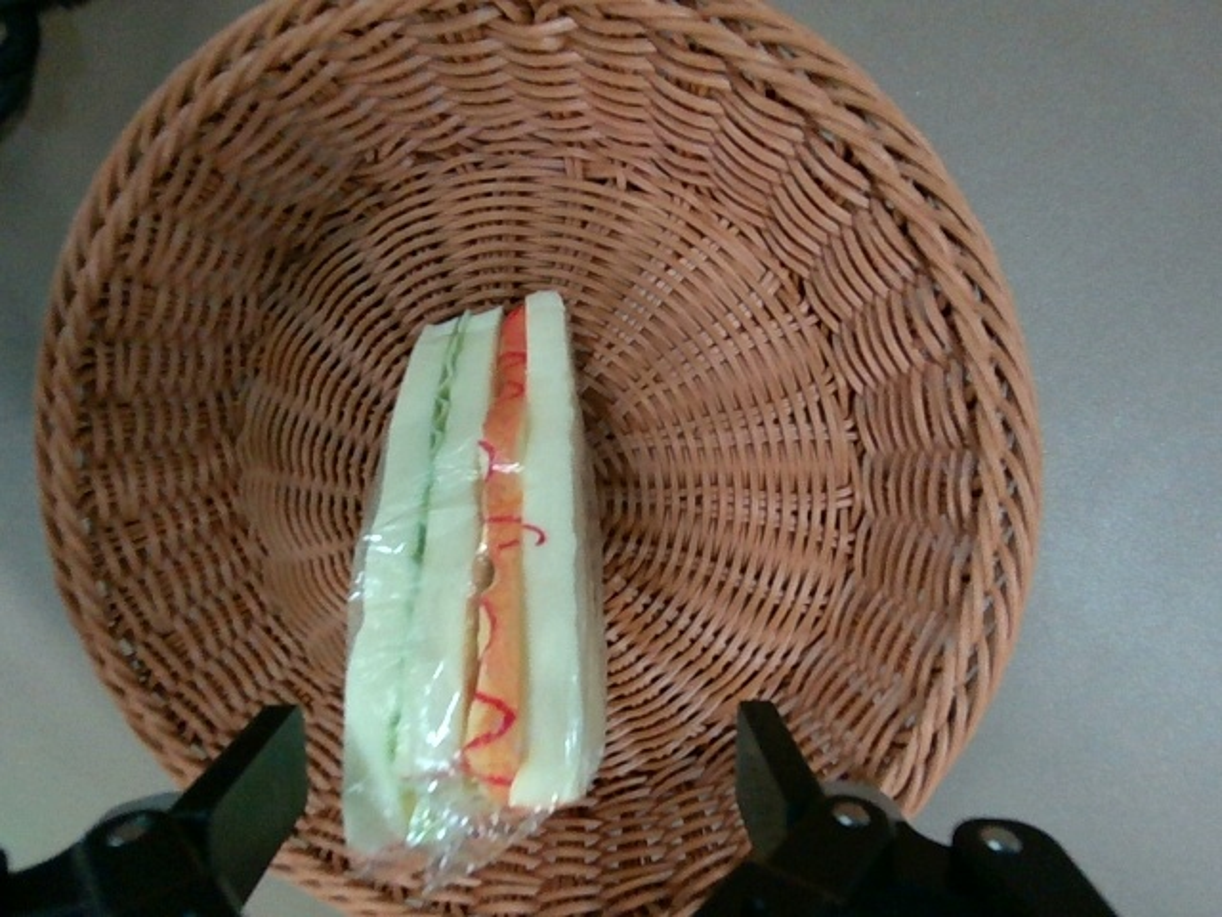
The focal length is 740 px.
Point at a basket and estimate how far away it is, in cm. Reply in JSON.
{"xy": [842, 344], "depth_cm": 22.4}
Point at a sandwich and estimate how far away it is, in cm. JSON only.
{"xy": [482, 593], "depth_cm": 16.1}
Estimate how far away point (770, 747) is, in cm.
12.8
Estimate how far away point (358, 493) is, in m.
0.255
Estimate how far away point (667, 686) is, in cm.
25.5
